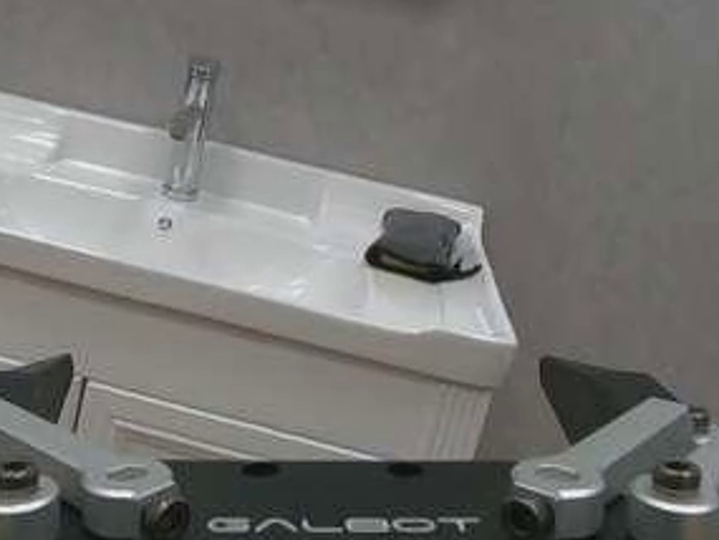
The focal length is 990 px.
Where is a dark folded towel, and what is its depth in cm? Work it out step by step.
Position in the image: (422, 240)
Edges: (379, 236), (481, 256)
Size in pixels = √((481 - 379)² + (256 - 236)²) = 104 px
Physical size ≈ 12.6 cm
Distance from the camera = focal length × physical size / size in pixels = 990 × 12.6 / 104 = 119.9 cm
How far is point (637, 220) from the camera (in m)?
1.34
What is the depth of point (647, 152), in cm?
131.9
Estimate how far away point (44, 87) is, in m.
1.40
